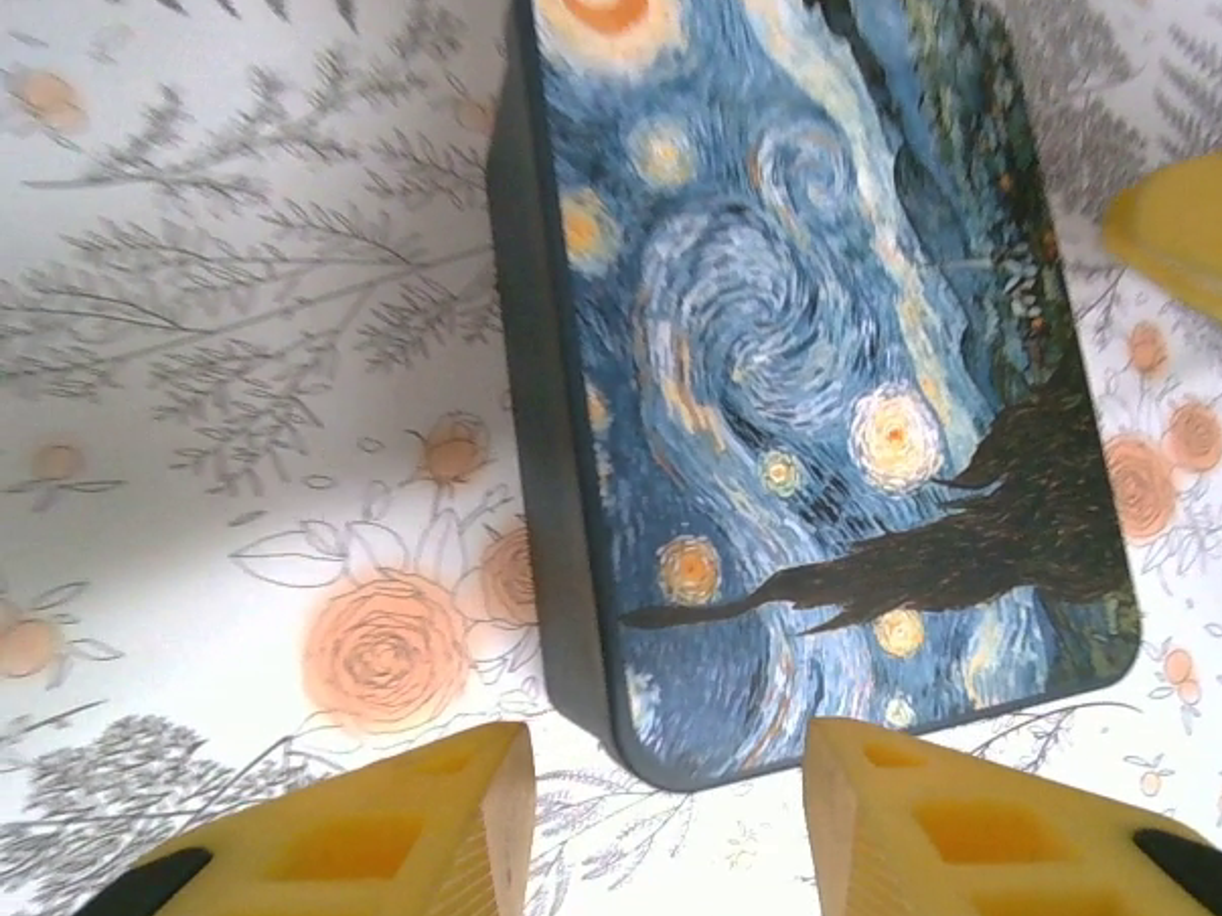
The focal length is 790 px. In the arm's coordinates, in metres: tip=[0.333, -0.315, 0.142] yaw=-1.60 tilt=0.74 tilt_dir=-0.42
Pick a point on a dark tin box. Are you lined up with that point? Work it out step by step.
Dark tin box: at (811, 363)
Going straight down, the gripper lands at: (513, 695)
Offset right in the picture ≈ 0.048 m
Offset up in the picture ≈ 0.069 m
Picture right, in the arm's axes = (cos(yaw), sin(yaw)) = (cos(-1.60), sin(-1.60)) = (-0.029, -1.000)
Picture up, in the arm's axes = (-sin(yaw), cos(yaw)) = (1.000, -0.029)
Move = offset right × picture right + offset up × picture up = 0.048 × (-0.029, -1.000) + 0.069 × (1.000, -0.029) = (0.068, -0.050) m
New position = tip + move = (0.333, -0.315) + (0.068, -0.050) = (0.401, -0.365) m
Distance to move = √(0.068² + (-0.050)²) = 0.084 m
Lined up (within 0.02 m)? 0.084 ≥ 0.02, so no
